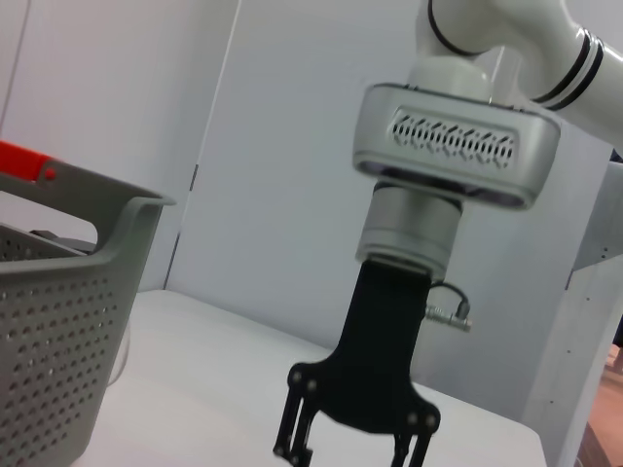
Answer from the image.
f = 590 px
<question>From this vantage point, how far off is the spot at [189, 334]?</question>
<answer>30.2 inches from the camera.</answer>
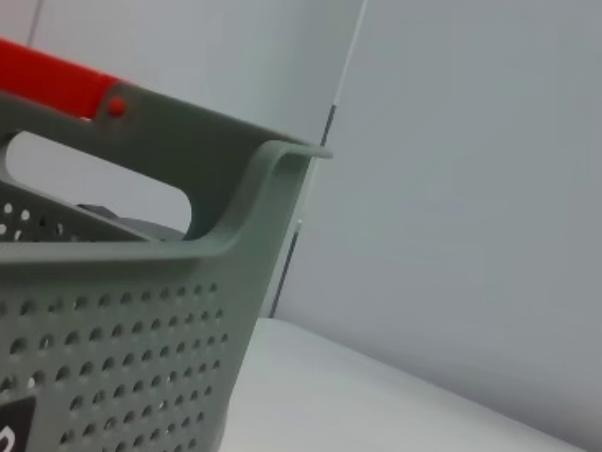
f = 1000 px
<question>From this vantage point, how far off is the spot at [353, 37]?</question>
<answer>36.4 inches from the camera.</answer>
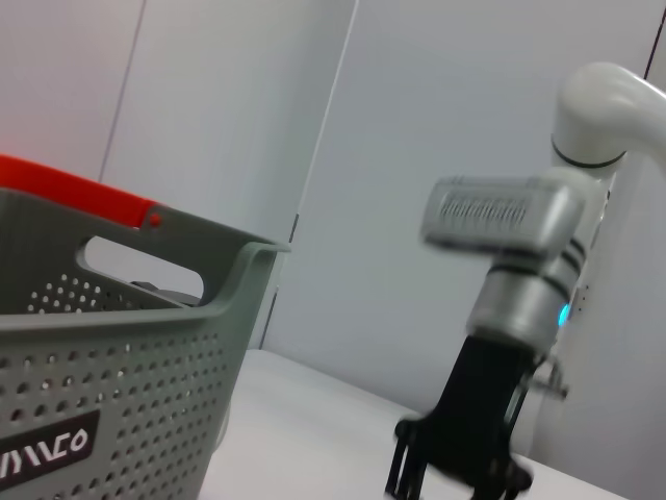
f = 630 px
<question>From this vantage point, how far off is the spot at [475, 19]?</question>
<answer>34.1 inches from the camera.</answer>
